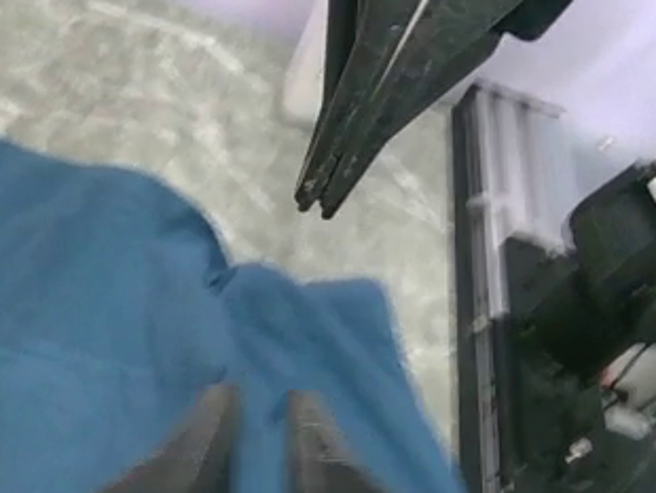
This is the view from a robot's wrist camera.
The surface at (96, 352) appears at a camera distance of 44.1 centimetres.
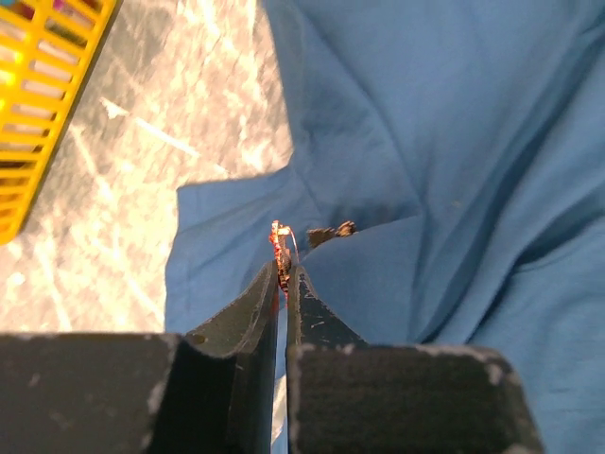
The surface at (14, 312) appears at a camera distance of 33.3 centimetres.
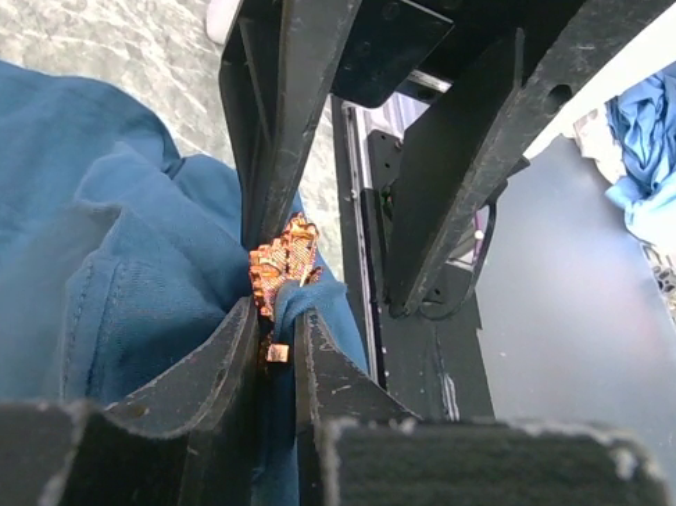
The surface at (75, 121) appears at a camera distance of 39.8 centimetres.
